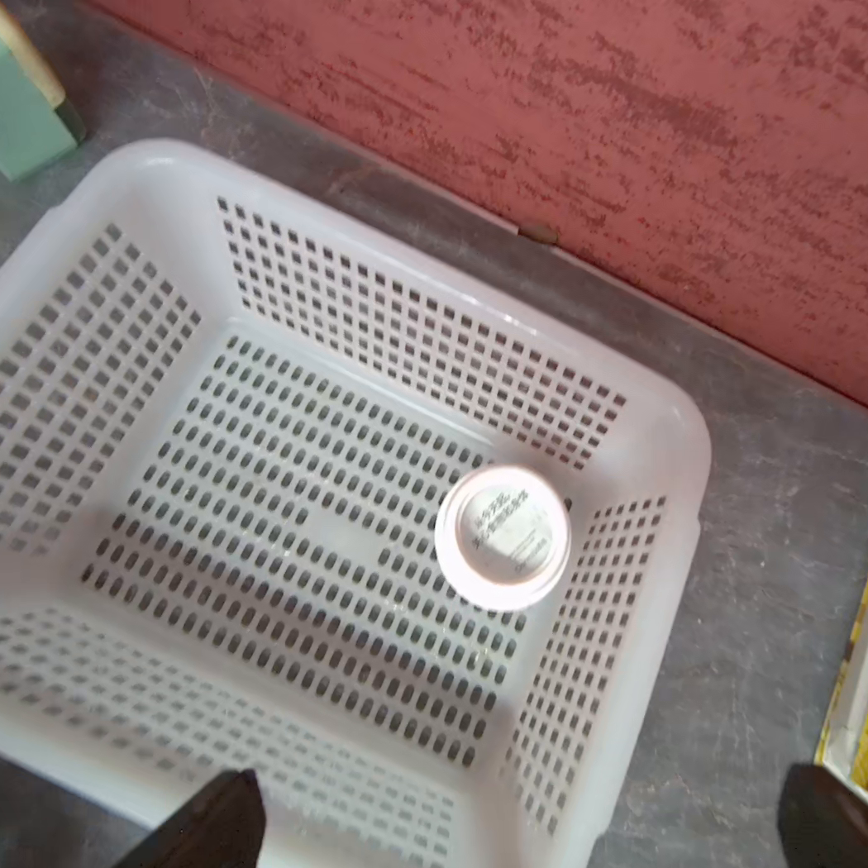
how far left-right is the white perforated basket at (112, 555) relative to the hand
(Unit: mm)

Around 243 mm to the left.

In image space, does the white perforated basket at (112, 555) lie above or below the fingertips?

In the picture, the white perforated basket at (112, 555) is above the fingertips.

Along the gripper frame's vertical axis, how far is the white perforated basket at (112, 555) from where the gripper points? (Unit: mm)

Move the gripper 96 mm down.

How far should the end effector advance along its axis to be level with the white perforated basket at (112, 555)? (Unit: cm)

Still 21.6 cm.

